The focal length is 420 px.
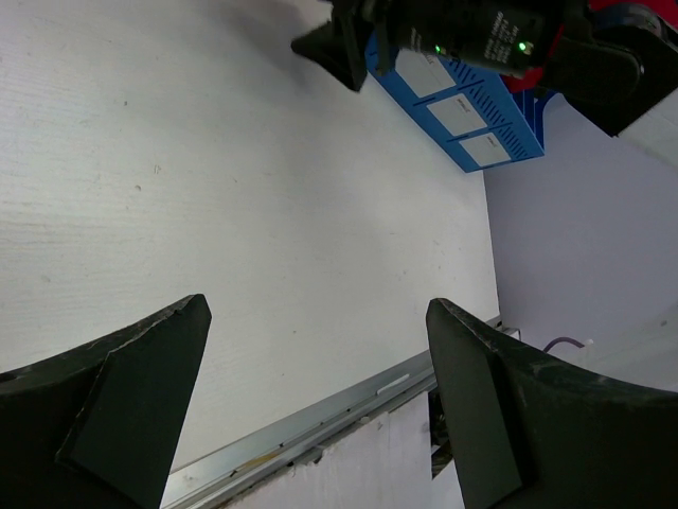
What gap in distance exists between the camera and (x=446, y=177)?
25.57 inches

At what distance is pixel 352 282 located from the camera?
1.442 ft

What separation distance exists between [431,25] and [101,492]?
32.2cm

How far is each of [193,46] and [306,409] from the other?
0.317m

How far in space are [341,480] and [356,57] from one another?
375 millimetres

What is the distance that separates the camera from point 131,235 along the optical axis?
267 millimetres

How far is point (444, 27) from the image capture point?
29.1 cm

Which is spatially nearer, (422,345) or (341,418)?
(341,418)

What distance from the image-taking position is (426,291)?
0.566 meters

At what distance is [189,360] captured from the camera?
0.429 feet

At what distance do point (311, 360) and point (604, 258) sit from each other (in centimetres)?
61.8

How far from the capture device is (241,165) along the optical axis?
34.0 centimetres

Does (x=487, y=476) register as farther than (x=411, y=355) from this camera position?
No

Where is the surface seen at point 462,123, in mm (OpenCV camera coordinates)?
(182, -187, 575)

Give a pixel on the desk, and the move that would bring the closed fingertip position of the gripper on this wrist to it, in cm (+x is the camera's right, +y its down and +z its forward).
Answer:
(212, 159), offset (-8.6, -9.3, 17.0)

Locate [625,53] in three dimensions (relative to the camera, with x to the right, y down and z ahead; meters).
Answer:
(0.179, -0.124, 0.250)

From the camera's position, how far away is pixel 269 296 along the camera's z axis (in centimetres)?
35.2

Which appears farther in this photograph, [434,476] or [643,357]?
[434,476]
